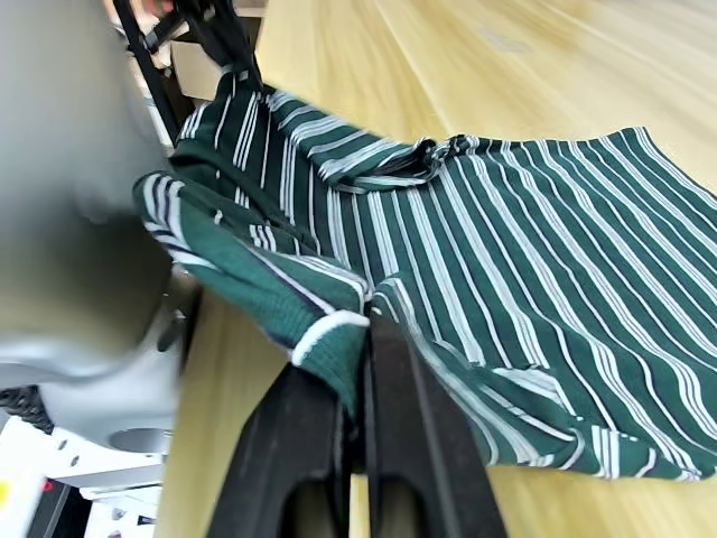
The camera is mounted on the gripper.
The distance between the lens and point x=334, y=124 is 0.294 m.
Judging by eye, point x=629, y=113 is 0.371 m from the camera.
Looking through the camera, point x=462, y=207 is about 0.270 m away.
